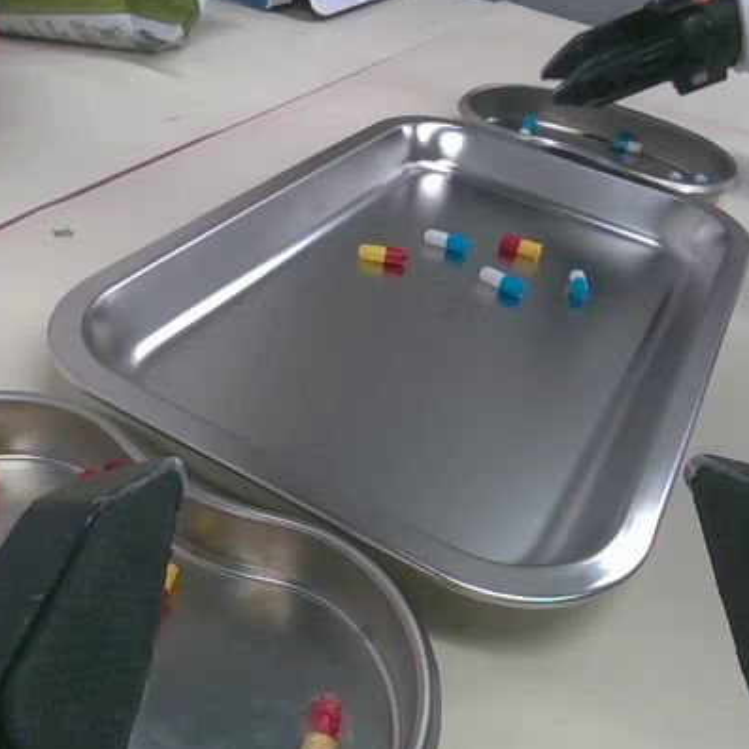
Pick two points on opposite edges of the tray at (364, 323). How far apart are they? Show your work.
Physical size ≈ 21.0 cm
Edges: (147, 249), (686, 433)
Apparent size = √((686 - 147)² + (433 - 249)²) = 570 px
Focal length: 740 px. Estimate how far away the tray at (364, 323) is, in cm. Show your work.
Distance from the camera = focal length × physical size / apparent size = 740 × 21.0 / 570 = 27.3 cm
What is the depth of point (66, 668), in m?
0.066
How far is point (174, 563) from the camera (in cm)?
20.6
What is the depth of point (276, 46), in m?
0.574
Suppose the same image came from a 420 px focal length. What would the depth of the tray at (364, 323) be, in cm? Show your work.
Distance from the camera = focal length × physical size / apparent size = 420 × 21.0 / 570 = 15.5 cm
